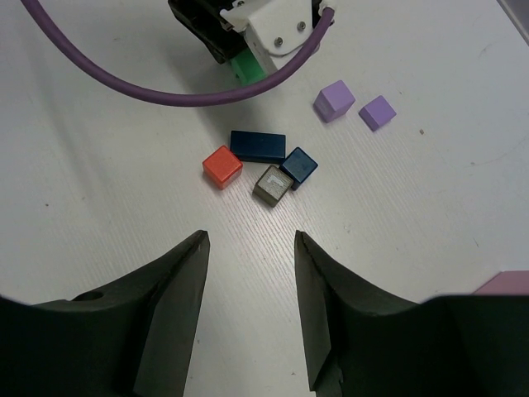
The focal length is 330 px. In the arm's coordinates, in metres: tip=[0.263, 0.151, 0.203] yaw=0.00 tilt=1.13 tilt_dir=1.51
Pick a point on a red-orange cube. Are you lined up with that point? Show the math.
Red-orange cube: pixel (223, 167)
Where the gripper would land if lowered vertically: (234, 263)
Error right in the picture: about -0.015 m
Error up in the picture: about 0.092 m
Picture right, in the arm's axes = (cos(yaw), sin(yaw)) = (cos(0.00), sin(0.00)) = (1.000, 0.000)
Picture up, in the arm's axes = (-sin(yaw), cos(yaw)) = (0.000, 1.000)
Move = error right * picture right + error up * picture up = -0.015 * (1.000, 0.000) + 0.092 * (0.000, 1.000) = (-0.015, 0.092) m
New position = tip + move = (0.263, 0.151) + (-0.015, 0.092) = (0.248, 0.243) m
Length of the move = sqrt((-0.015)^2 + 0.092^2) = 0.093 m
Lined up (within 0.02 m)? 0.093 >= 0.02, so no
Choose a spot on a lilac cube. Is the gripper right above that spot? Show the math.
Lilac cube: pixel (335, 99)
Where the gripper would land if lowered vertically: (234, 263)
Error right in the picture: about 0.103 m
Error up in the picture: about 0.176 m
Picture right, in the arm's axes = (cos(yaw), sin(yaw)) = (cos(0.00), sin(0.00)) = (1.000, 0.000)
Picture up, in the arm's axes = (-sin(yaw), cos(yaw)) = (0.000, 1.000)
Move = error right * picture right + error up * picture up = 0.103 * (1.000, 0.000) + 0.176 * (0.000, 1.000) = (0.103, 0.176) m
New position = tip + move = (0.263, 0.151) + (0.103, 0.176) = (0.366, 0.327) m
Length of the move = sqrt(0.103^2 + 0.176^2) = 0.204 m
Lined up (within 0.02 m)? 0.204 >= 0.02, so no
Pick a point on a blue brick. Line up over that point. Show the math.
Blue brick: pixel (250, 146)
Where the gripper would land if lowered vertically: (234, 263)
Error right in the picture: about 0.013 m
Error up in the picture: about 0.122 m
Picture right, in the arm's axes = (cos(yaw), sin(yaw)) = (cos(0.00), sin(0.00)) = (1.000, 0.000)
Picture up, in the arm's axes = (-sin(yaw), cos(yaw)) = (0.000, 1.000)
Move = error right * picture right + error up * picture up = 0.013 * (1.000, 0.000) + 0.122 * (0.000, 1.000) = (0.013, 0.122) m
New position = tip + move = (0.263, 0.151) + (0.013, 0.122) = (0.276, 0.273) m
Length of the move = sqrt(0.013^2 + 0.122^2) = 0.123 m
Already lined up (within 0.02 m)? 0.123 >= 0.02, so no
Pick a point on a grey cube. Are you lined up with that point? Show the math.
Grey cube: pixel (274, 184)
Where the gripper would land if lowered vertically: (234, 263)
Error right in the picture: about 0.037 m
Error up in the picture: about 0.077 m
Picture right, in the arm's axes = (cos(yaw), sin(yaw)) = (cos(0.00), sin(0.00)) = (1.000, 0.000)
Picture up, in the arm's axes = (-sin(yaw), cos(yaw)) = (0.000, 1.000)
Move = error right * picture right + error up * picture up = 0.037 * (1.000, 0.000) + 0.077 * (0.000, 1.000) = (0.037, 0.077) m
New position = tip + move = (0.263, 0.151) + (0.037, 0.077) = (0.300, 0.228) m
Length of the move = sqrt(0.037^2 + 0.077^2) = 0.085 m
Lined up (within 0.02 m)? 0.085 >= 0.02, so no
